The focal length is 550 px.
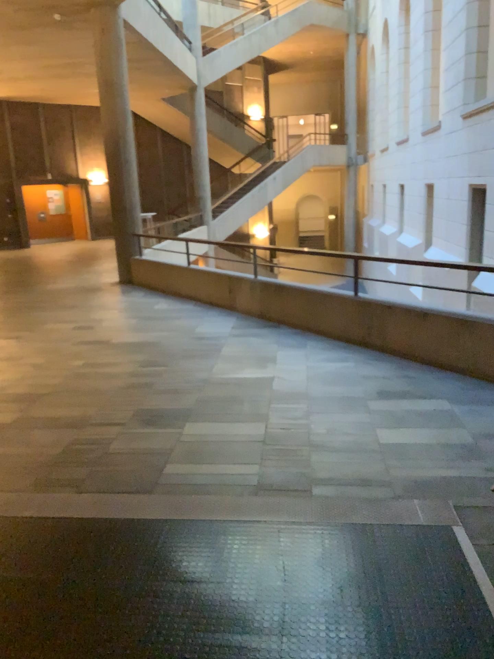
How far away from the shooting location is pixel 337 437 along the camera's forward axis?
3.71 metres

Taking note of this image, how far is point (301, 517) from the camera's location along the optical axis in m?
2.80

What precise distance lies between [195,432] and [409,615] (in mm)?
2061

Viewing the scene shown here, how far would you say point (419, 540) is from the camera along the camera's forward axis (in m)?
2.56

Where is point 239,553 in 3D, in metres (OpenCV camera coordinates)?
(-0.03, 1.05, 2.52)

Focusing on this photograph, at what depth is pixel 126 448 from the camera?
3.69 metres

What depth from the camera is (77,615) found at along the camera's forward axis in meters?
2.17

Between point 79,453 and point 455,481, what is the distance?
2.33 m

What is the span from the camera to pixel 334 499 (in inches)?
117

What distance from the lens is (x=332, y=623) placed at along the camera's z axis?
2.08 meters

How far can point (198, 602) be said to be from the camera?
7.24 ft

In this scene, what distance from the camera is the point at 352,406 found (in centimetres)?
421

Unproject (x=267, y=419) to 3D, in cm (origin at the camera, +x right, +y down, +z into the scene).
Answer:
(16, 71, 405)

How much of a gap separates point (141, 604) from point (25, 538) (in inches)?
33.0

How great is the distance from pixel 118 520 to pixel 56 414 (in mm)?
1678

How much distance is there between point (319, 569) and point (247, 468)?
104 centimetres

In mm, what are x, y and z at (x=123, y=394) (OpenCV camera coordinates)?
(-1034, 605, 4660)
